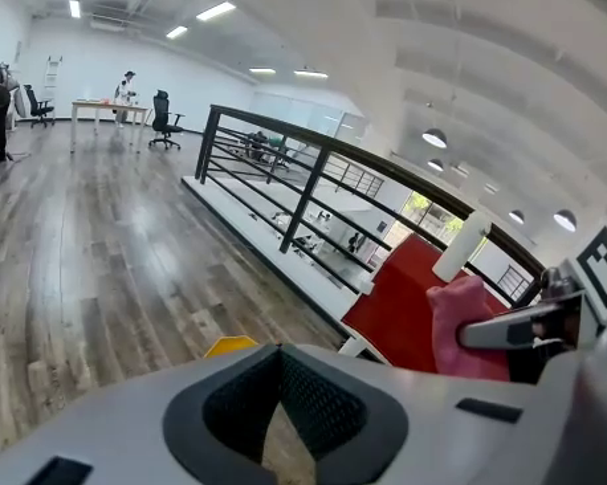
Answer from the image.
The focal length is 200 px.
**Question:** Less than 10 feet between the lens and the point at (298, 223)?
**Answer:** yes

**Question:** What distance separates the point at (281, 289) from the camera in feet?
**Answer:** 4.5

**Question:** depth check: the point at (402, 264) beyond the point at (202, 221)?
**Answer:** no

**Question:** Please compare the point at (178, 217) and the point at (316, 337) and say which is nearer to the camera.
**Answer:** point at (316, 337)

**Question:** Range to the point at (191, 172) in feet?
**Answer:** 8.5

